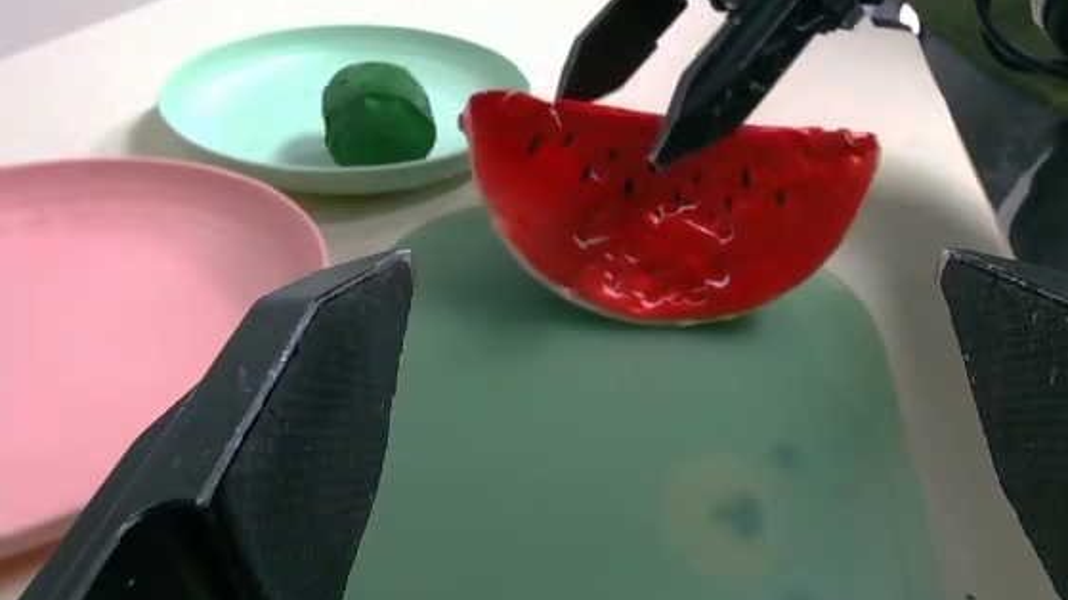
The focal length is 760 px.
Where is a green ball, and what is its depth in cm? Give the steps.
Position in the image: (377, 111)
Endpoints: (323, 114), (430, 114)
Size in the image = 430 − 323 = 107 px
Physical size ≈ 4.9 cm
Distance from the camera = focal length × physical size / size in the image = 760 × 4.9 / 107 = 34.8 cm
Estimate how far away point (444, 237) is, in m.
0.33
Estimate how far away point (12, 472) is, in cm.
21.3
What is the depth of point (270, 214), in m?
0.31
